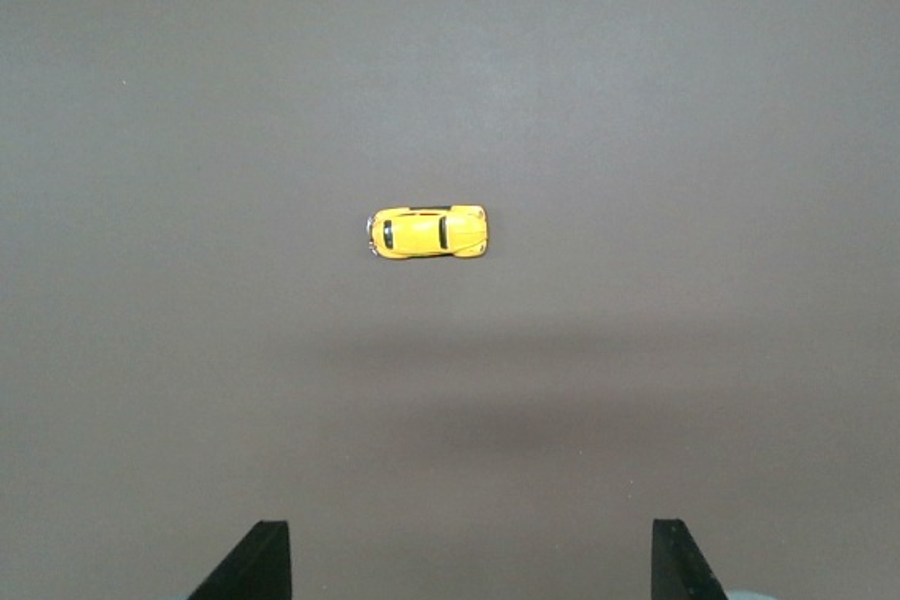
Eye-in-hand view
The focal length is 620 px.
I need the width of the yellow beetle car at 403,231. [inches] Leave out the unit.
1.7
